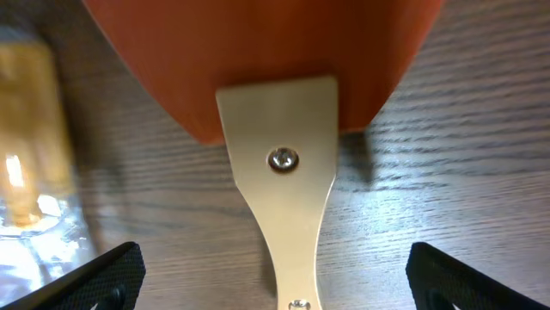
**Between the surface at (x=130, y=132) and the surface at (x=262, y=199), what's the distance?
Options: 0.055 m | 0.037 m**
0.055 m

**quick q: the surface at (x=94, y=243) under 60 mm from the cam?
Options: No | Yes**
No

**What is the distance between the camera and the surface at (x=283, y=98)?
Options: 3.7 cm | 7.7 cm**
7.7 cm

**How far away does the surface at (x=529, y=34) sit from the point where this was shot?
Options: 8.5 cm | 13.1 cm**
8.5 cm

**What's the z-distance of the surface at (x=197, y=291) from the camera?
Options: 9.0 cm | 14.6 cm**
14.6 cm

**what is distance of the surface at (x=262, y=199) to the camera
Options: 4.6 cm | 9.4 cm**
9.4 cm

